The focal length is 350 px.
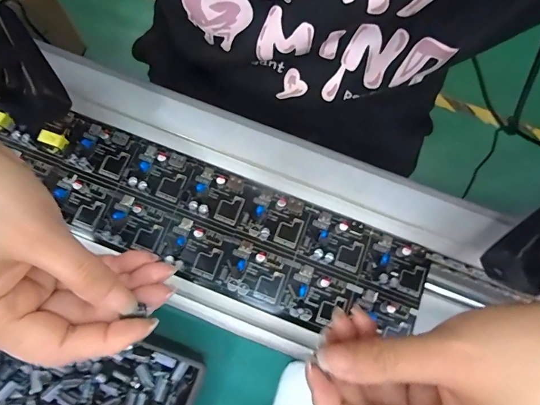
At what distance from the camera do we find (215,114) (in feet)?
0.993

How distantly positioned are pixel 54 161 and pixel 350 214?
24.8cm

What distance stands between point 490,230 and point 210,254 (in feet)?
0.722

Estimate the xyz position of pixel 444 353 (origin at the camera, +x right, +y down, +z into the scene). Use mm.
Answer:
(75, 65, 158)

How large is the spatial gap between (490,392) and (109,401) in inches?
8.34

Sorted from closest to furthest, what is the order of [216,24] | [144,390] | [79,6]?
[144,390] < [216,24] < [79,6]

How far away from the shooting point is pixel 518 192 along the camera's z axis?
3.113 ft

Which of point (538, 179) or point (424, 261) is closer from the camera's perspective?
point (424, 261)

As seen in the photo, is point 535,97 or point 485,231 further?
point 535,97

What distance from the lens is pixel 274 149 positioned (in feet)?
1.007

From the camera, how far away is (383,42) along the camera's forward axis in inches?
11.14

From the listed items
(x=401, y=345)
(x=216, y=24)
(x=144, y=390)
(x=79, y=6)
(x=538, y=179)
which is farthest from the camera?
(x=79, y=6)

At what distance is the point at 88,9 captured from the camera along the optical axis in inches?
42.84

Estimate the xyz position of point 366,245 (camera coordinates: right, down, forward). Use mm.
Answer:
(77, 35, 292)

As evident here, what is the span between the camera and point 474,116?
3.729 ft

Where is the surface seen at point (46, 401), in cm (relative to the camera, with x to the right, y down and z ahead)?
(-14.4, 12.8, 21.7)

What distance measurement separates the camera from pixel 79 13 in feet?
3.515

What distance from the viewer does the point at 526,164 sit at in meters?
0.959

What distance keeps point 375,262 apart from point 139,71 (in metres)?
1.123

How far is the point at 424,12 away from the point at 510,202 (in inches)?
34.44

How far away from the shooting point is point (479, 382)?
0.149 m

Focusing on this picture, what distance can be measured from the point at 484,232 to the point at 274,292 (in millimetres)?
172

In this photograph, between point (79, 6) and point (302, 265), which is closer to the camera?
point (302, 265)
